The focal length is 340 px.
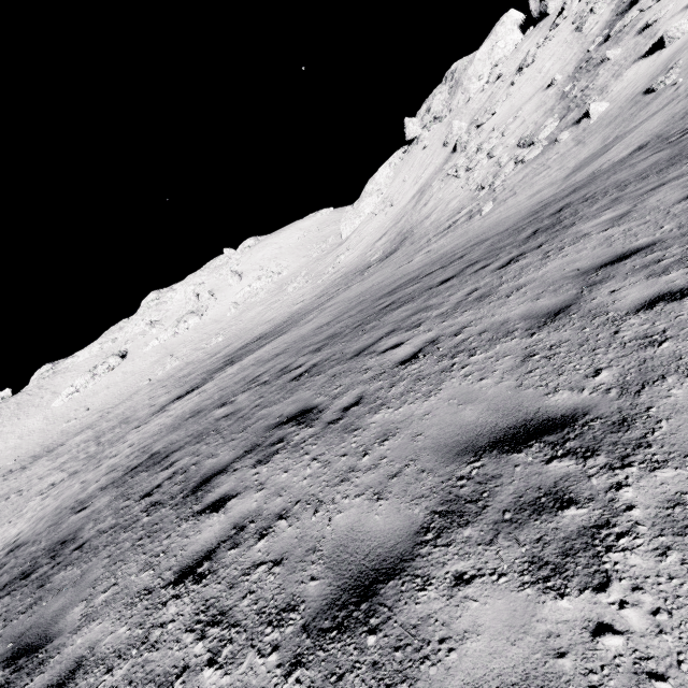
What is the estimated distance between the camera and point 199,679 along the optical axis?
2.36 meters

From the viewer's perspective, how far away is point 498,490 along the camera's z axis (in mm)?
2490

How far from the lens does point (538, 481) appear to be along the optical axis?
2.39 m

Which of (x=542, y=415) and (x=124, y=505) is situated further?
(x=124, y=505)

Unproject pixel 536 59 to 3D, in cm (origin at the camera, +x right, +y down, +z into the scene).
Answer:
(1724, -2540, 3073)

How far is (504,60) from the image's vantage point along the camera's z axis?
38031mm

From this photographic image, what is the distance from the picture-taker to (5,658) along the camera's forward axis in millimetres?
3965

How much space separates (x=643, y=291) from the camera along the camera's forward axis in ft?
13.0

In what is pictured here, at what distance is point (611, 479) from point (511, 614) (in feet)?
3.39

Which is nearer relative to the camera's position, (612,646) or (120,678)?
(612,646)

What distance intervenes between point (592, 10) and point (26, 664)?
4154 cm

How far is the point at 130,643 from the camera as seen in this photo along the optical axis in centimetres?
306

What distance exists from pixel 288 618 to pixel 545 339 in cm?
385

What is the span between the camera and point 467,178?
29.3 metres

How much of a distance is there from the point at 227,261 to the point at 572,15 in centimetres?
6355

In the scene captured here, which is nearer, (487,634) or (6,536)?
(487,634)

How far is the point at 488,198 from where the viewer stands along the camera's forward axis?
71.9 ft

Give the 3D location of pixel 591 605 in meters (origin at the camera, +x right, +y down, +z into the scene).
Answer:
(1.17, 1.24, 1.63)

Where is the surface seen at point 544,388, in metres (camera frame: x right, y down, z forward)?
(1.92, 0.43, 3.29)

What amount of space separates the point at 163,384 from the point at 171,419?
3020 cm

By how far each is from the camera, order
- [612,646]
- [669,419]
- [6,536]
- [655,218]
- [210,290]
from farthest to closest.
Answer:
[210,290], [6,536], [655,218], [669,419], [612,646]

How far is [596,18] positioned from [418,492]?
38.3 m

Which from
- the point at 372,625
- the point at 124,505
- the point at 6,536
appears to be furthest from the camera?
the point at 6,536
